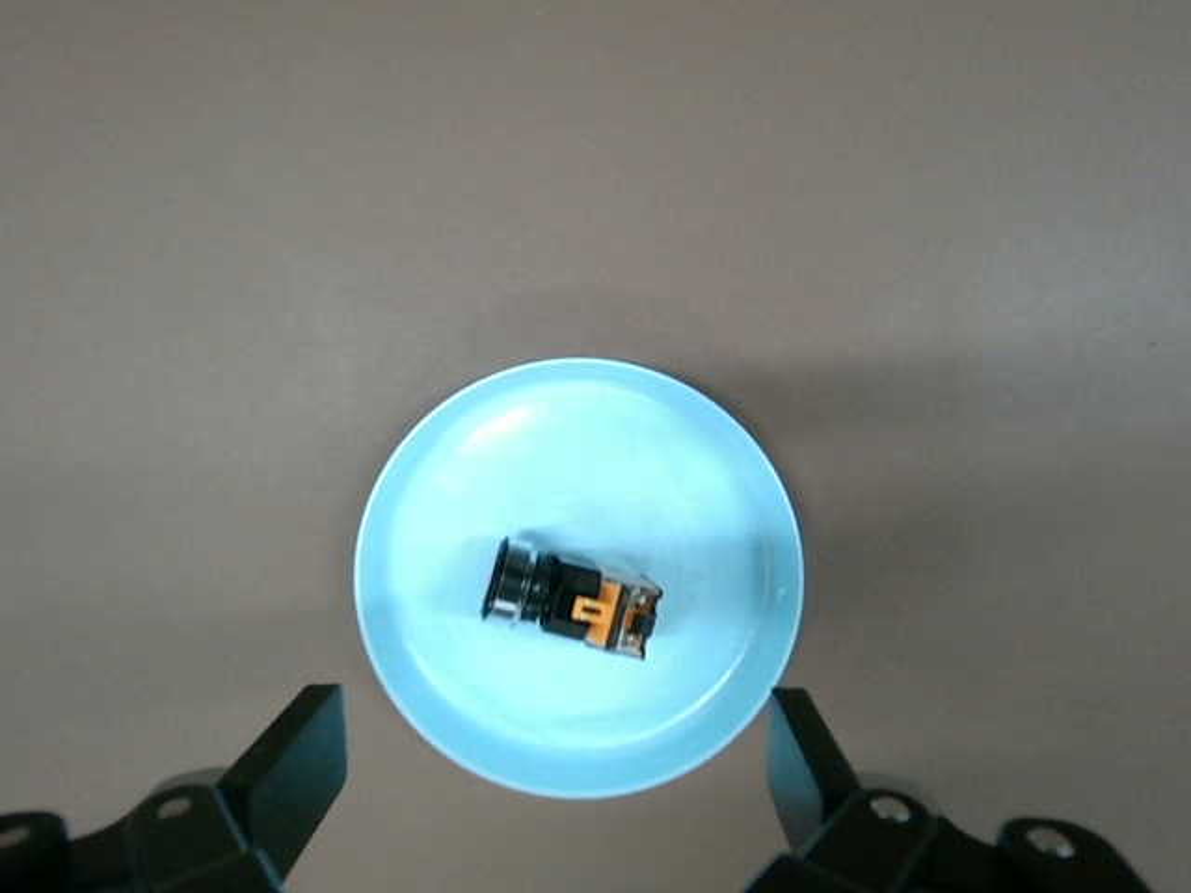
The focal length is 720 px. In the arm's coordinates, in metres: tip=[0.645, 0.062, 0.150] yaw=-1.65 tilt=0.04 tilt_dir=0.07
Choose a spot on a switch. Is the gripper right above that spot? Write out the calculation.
Switch: at (579, 599)
Where the gripper would land: (577, 601)
Offset right in the image ≈ 0.001 m
Offset up in the image ≈ 0.000 m
Image right, in the arm's axes = (cos(yaw), sin(yaw)) = (cos(-1.65), sin(-1.65)) = (-0.079, -0.997)
Image up, in the arm's axes = (-sin(yaw), cos(yaw)) = (0.997, -0.079)
Move = offset right × image right + offset up × image up = 0.001 × (-0.079, -0.997) + 0.000 × (0.997, -0.079) = (0.000, -0.001) m
Goal = tip + move = (0.645, 0.062) + (0.000, -0.001) = (0.645, 0.061) m
Distance to move = √(0.000² + (-0.001)²) = 0.001 m
Lined up (within 0.02 m)? 0.001 < 0.02, so yes
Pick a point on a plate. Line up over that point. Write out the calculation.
Plate: at (561, 467)
Where the gripper would land: (577, 601)
Offset right in the image ≈ -0.008 m
Offset up in the image ≈ 0.050 m
Image right, in the arm's axes = (cos(yaw), sin(yaw)) = (cos(-1.65), sin(-1.65)) = (-0.079, -0.997)
Image up, in the arm's axes = (-sin(yaw), cos(yaw)) = (0.997, -0.079)
Move = offset right × image right + offset up × image up = -0.008 × (-0.079, -0.997) + 0.050 × (0.997, -0.079) = (0.050, 0.004) m
Goal = tip + move = (0.645, 0.062) + (0.050, 0.004) = (0.695, 0.066) m
Distance to move = √(0.050² + 0.004²) = 0.050 m
Already lined up (within 0.02 m)? 0.050 ≥ 0.02, so no
